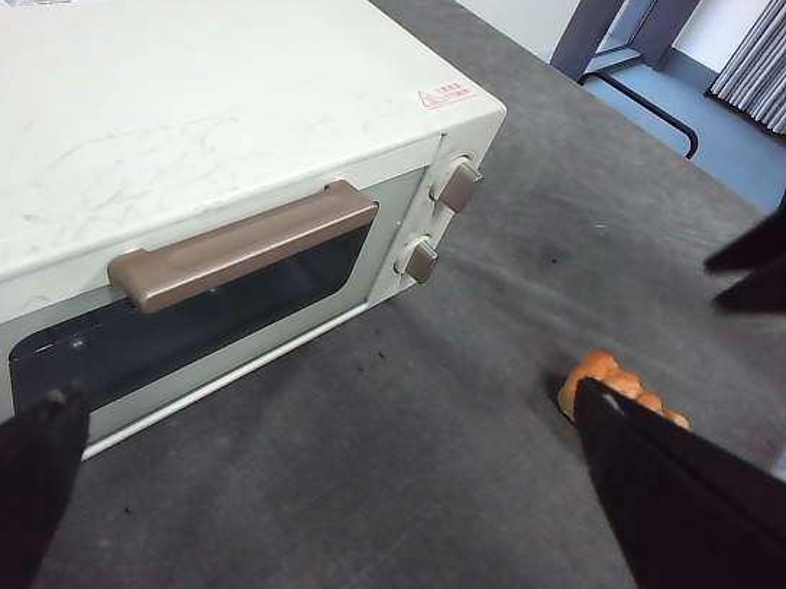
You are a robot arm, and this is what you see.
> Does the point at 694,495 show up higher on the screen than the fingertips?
no
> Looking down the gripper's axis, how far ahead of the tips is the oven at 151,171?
around 184 millimeters
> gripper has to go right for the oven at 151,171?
no
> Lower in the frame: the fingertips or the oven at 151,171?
the fingertips
